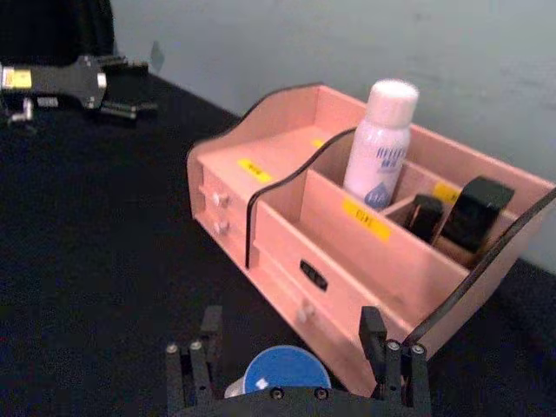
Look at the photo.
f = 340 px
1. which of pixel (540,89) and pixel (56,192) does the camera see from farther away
pixel (56,192)
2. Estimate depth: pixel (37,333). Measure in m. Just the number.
0.28
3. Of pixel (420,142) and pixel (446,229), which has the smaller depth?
pixel (446,229)
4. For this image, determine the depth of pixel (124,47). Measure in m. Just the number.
0.91
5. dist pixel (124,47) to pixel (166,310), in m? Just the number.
0.86
